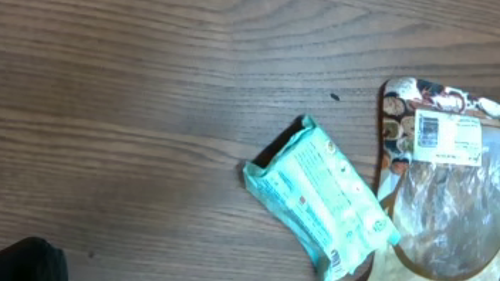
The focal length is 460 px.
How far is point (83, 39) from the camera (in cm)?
33.6
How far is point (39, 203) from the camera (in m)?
0.33
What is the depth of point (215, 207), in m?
0.35
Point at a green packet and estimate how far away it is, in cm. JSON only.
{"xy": [311, 189], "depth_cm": 34.0}
